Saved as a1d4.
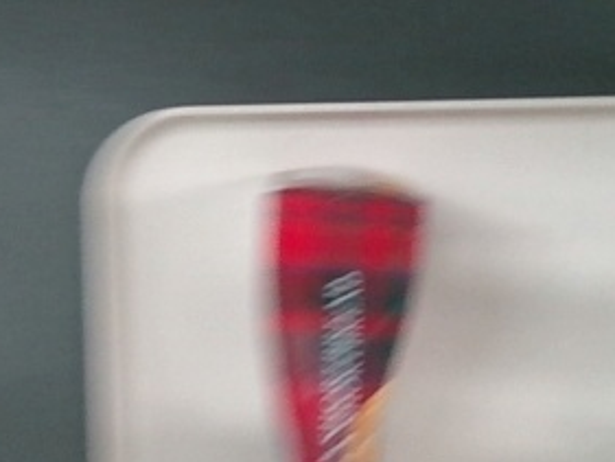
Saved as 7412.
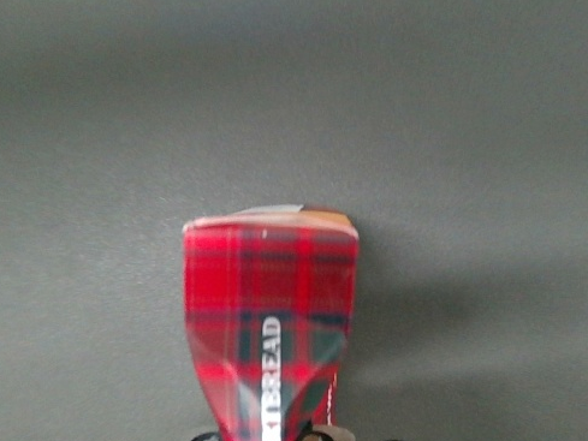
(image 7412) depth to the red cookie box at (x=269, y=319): 113 millimetres
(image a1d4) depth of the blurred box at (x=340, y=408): 285 millimetres
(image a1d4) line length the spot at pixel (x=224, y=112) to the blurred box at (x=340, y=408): 117 millimetres
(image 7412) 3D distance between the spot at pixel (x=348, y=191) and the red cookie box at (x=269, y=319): 123 millimetres
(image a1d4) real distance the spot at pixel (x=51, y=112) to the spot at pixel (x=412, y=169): 139 millimetres
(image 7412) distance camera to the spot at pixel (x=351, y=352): 219 millimetres
